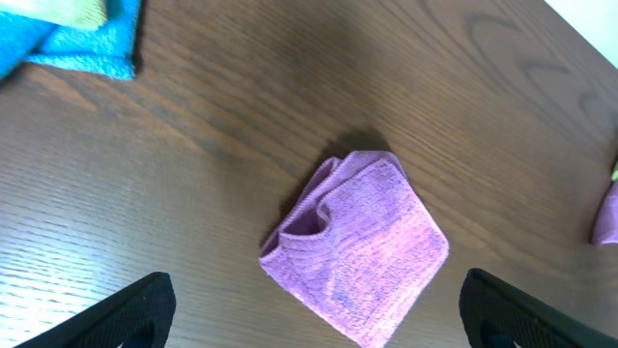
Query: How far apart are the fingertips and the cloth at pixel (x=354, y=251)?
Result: 17.5cm.
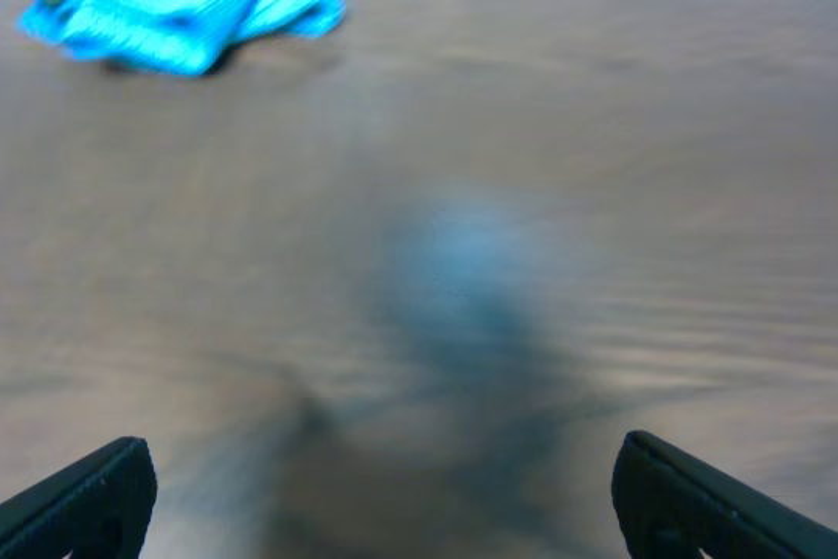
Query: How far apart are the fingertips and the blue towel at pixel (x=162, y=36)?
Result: 24.6cm.
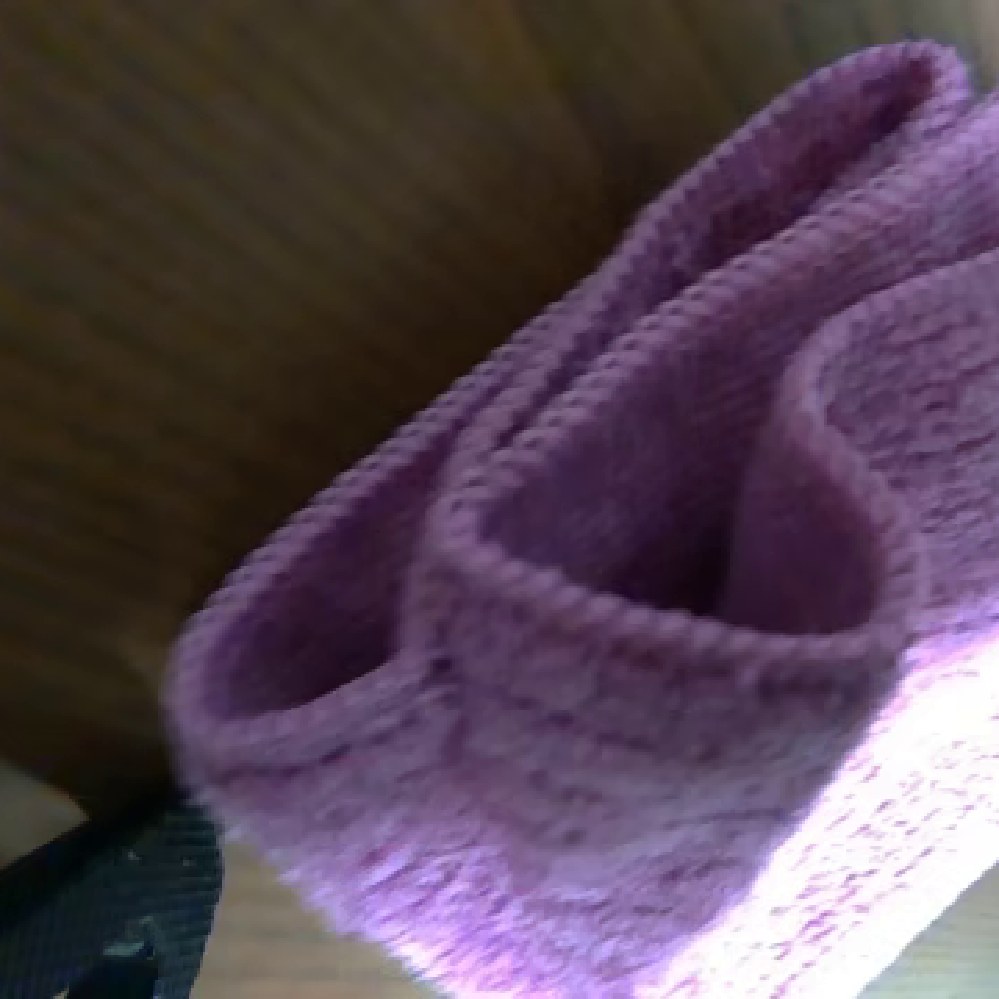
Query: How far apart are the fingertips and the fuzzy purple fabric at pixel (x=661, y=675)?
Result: 3.2cm.
